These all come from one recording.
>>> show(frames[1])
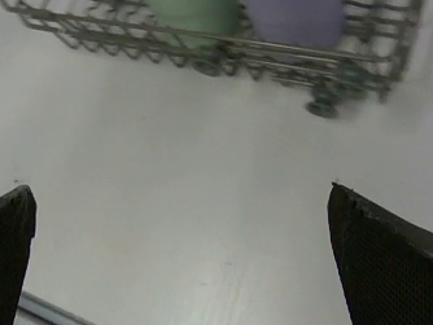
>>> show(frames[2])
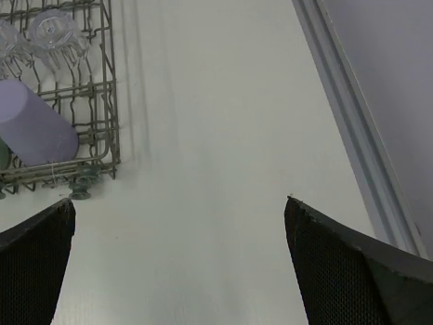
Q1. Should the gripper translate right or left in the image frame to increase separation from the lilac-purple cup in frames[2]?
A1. Right.

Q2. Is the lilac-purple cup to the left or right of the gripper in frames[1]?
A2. Right.

